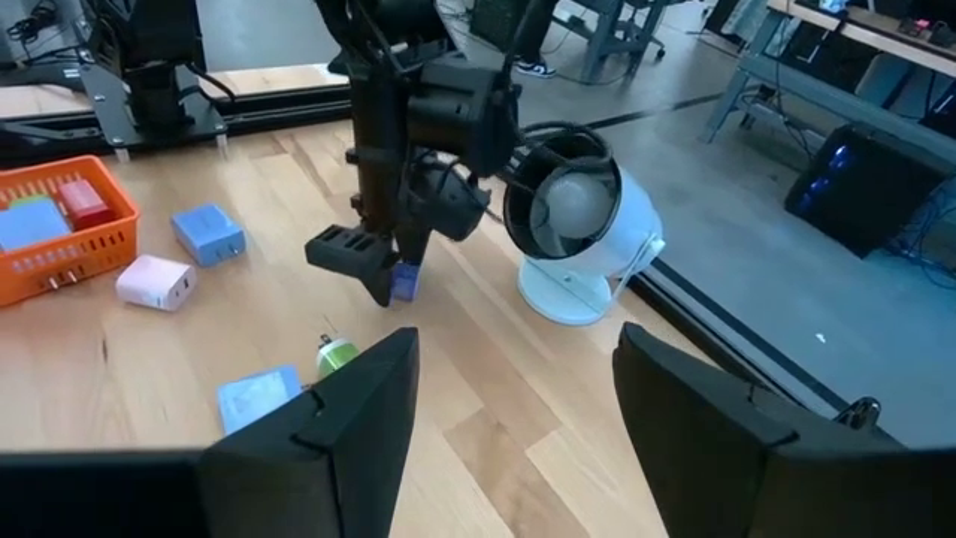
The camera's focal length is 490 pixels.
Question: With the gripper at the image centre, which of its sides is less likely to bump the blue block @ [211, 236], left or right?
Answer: Right.

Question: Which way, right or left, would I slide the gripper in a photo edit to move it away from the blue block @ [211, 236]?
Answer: Right.

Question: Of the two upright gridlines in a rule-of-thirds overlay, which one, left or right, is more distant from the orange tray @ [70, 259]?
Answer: Right.

